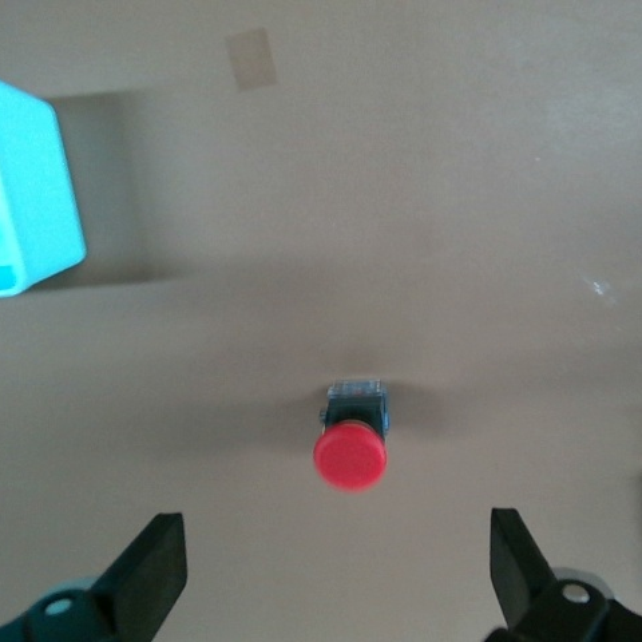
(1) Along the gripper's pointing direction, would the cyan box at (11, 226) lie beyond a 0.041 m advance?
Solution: yes
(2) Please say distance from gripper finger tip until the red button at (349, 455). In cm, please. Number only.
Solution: 10.6
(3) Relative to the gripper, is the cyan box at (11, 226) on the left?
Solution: yes
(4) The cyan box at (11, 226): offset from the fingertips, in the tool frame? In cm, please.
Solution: 16.5 left; 10.3 up; 9.4 forward
